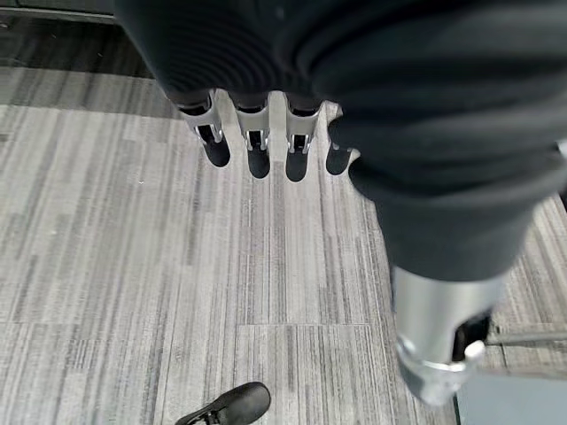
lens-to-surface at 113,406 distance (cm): 52.8
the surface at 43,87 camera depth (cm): 76.2
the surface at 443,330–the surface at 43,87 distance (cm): 108.0
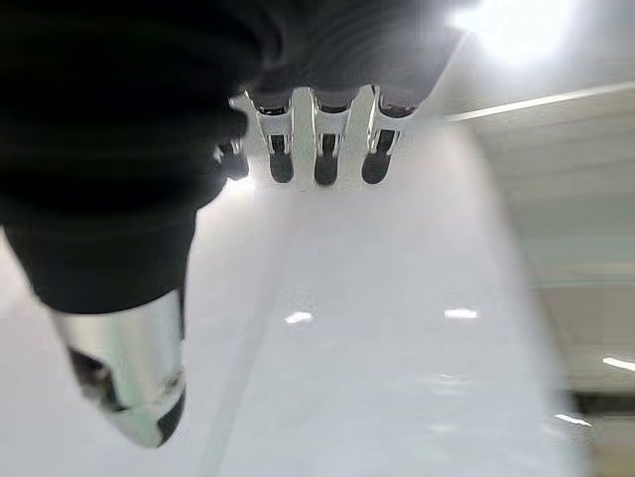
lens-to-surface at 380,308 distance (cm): 58.2
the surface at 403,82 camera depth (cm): 9.0
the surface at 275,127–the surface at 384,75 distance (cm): 7.8
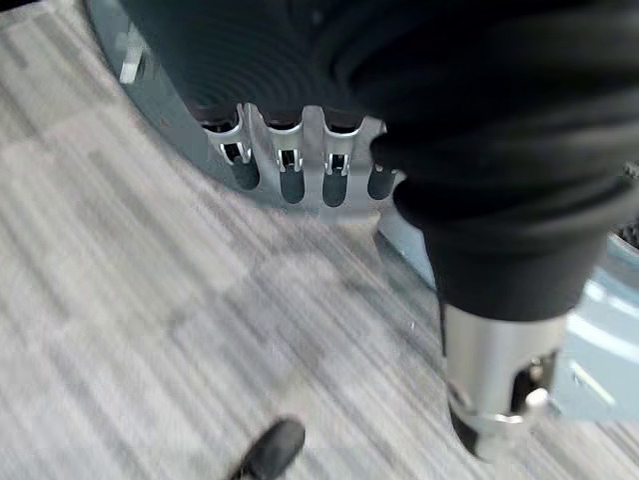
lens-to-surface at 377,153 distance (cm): 6.7
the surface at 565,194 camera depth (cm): 5.1
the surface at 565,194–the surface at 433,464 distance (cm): 64.8
